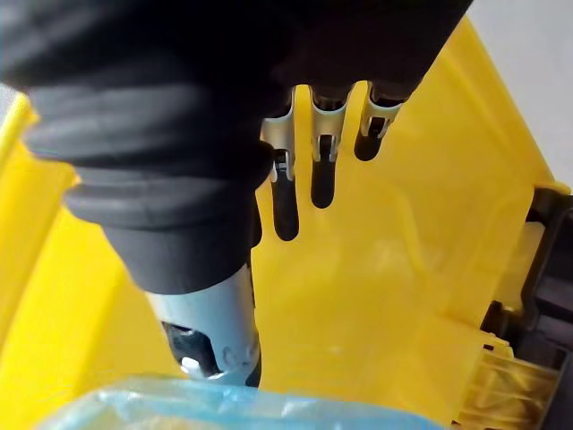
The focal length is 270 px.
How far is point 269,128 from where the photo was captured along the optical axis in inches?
4.54

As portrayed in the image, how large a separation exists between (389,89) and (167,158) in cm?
9.1

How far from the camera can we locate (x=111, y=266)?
0.149m

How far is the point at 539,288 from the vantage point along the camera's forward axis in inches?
9.38

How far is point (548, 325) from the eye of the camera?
0.244 metres

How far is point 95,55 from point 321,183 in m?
0.131

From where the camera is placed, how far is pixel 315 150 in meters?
0.146

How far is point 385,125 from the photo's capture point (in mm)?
140

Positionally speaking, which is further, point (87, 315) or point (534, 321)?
point (534, 321)

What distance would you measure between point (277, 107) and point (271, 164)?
12mm

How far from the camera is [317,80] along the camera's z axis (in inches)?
3.19

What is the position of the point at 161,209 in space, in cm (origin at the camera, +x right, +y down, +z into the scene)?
(-2.0, -0.3, 4.6)

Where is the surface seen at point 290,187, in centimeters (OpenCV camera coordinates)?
(0.6, -2.0, 15.1)

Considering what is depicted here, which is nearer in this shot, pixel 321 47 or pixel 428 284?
pixel 321 47

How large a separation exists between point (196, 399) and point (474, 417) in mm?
265

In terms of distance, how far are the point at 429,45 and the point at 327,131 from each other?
0.062 meters

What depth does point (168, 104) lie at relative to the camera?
0.046 m

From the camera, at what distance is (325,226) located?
199 mm

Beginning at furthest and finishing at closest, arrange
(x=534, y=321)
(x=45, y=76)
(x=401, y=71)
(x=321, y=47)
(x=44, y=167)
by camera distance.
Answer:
(x=534, y=321), (x=44, y=167), (x=401, y=71), (x=321, y=47), (x=45, y=76)

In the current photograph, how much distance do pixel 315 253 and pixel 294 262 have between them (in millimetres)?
19

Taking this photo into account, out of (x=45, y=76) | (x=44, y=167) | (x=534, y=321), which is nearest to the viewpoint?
(x=45, y=76)

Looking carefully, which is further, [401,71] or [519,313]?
[519,313]

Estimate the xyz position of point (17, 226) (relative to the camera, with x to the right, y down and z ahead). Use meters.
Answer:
(-0.133, 0.001, 0.136)
